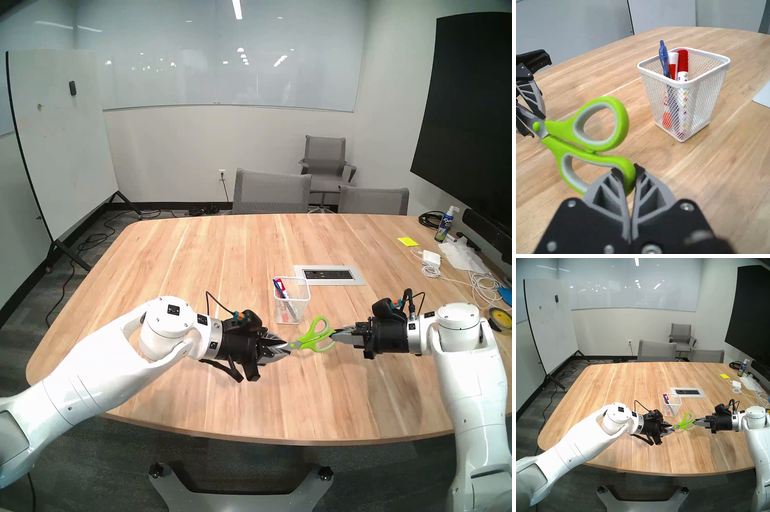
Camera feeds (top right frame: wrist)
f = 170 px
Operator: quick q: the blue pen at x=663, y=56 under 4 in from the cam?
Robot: No
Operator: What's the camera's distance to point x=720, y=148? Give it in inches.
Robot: 9.4 in
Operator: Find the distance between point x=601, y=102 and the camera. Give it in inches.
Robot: 4.4 in
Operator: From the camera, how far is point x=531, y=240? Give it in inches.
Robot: 6.5 in
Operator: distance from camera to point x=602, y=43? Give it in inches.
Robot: 77.9 in
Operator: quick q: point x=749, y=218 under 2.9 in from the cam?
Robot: No
